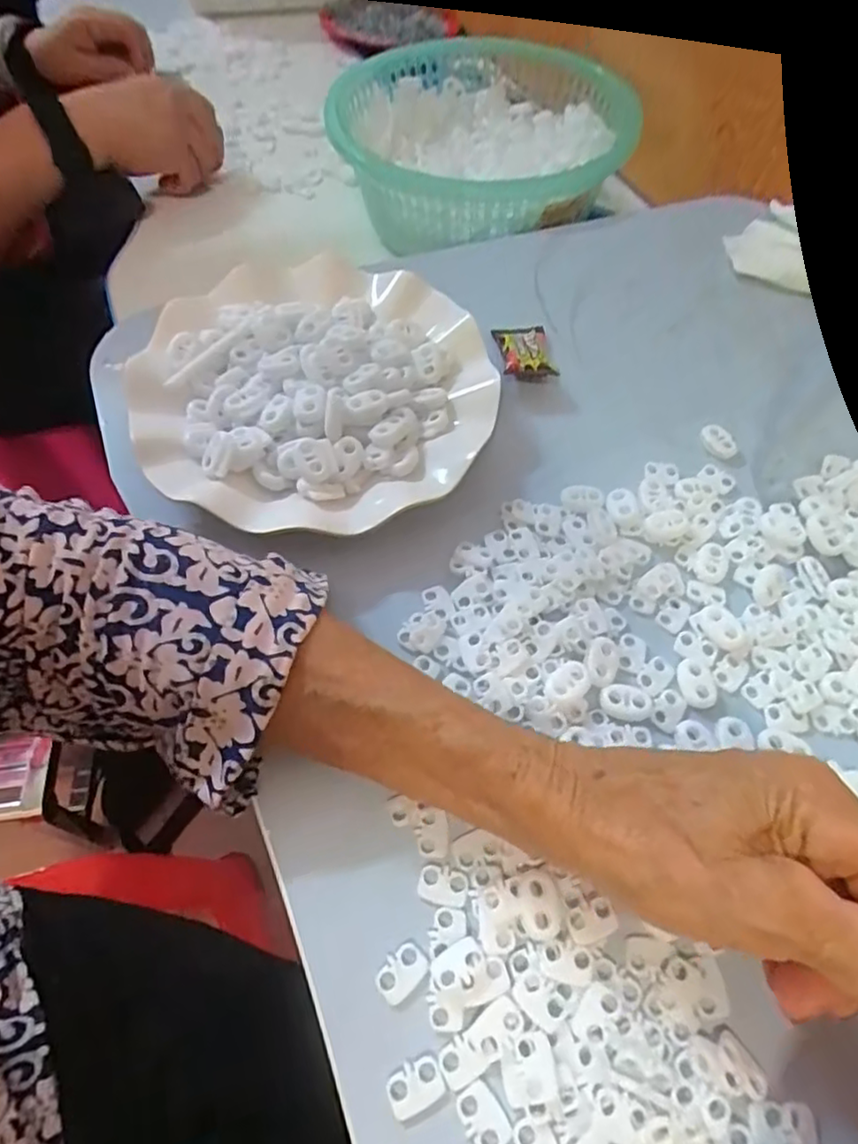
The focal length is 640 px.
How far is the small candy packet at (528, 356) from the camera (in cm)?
37.0
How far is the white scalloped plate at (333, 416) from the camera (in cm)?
33.7
